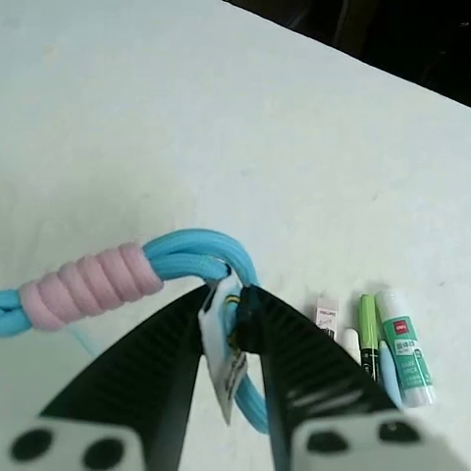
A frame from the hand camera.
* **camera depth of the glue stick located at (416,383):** 30.2 centimetres
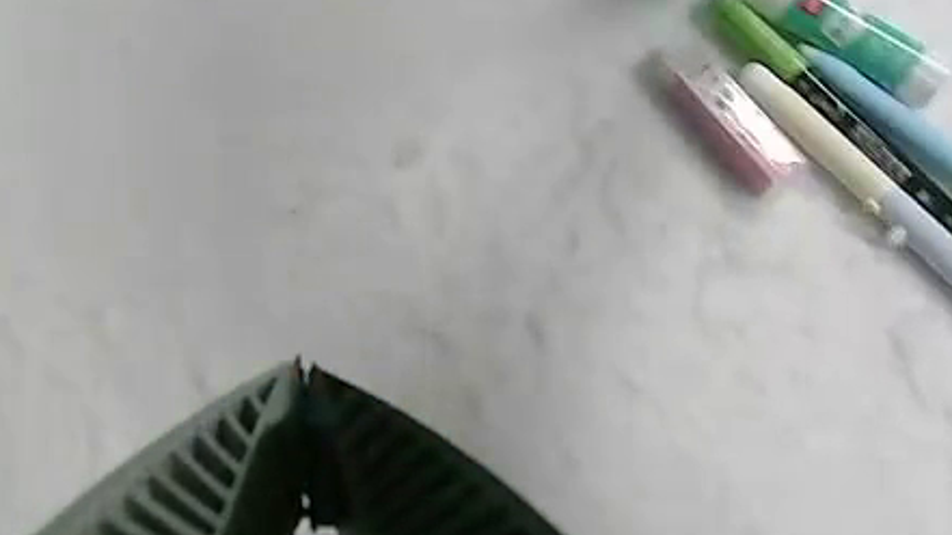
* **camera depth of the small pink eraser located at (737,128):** 34.4 centimetres
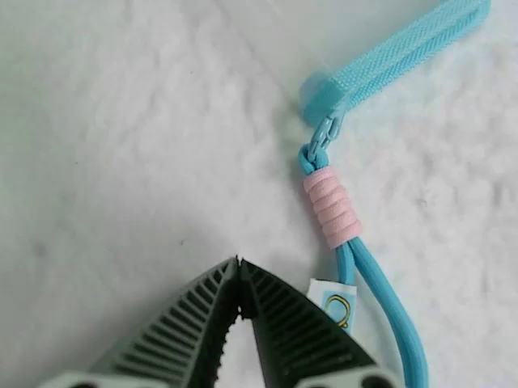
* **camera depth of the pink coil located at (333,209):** 15.7 centimetres
